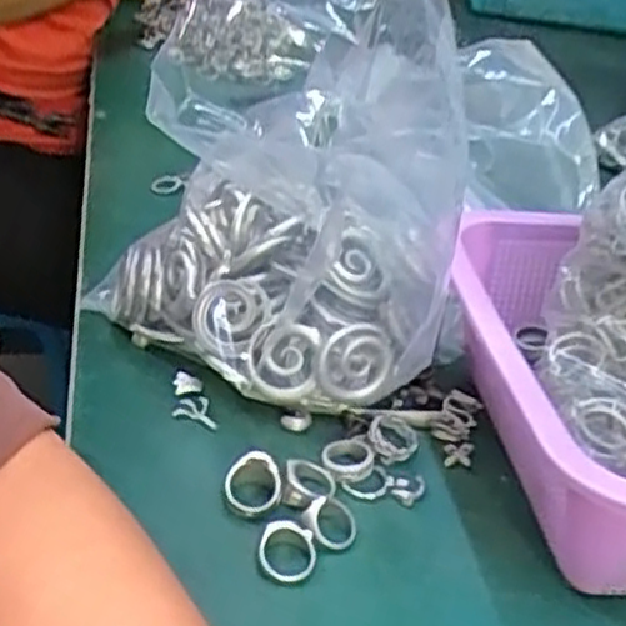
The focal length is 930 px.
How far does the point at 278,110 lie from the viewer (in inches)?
16.17

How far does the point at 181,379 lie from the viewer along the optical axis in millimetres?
460

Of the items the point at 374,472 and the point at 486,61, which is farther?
the point at 486,61

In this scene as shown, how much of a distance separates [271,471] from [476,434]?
0.375 feet

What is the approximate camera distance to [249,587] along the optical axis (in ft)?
1.183

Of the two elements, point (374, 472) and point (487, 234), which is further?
point (487, 234)

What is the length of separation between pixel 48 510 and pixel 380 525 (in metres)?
0.161

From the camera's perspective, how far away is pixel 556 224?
0.494 meters

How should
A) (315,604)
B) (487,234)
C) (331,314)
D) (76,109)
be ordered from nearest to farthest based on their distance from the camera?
1. (315,604)
2. (331,314)
3. (487,234)
4. (76,109)

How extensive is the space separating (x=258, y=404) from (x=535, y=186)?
30.6 cm

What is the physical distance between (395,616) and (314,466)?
0.078 m

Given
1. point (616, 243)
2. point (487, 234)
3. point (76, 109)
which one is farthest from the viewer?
point (76, 109)

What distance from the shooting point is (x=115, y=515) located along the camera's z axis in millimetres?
303

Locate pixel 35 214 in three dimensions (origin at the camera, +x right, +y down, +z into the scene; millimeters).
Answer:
(-275, -98, 911)

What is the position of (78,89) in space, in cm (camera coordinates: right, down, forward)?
(-22.5, -21.5, 88.4)

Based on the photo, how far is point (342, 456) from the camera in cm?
42.2

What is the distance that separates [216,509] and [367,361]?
0.327 ft

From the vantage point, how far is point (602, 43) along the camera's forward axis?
1125mm

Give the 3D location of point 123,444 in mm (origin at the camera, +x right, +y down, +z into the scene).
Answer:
(-88, 61, 427)

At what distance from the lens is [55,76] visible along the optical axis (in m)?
0.870

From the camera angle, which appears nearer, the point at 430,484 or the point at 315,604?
the point at 315,604

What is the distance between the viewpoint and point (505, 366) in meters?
0.371

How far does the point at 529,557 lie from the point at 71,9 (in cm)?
68.7
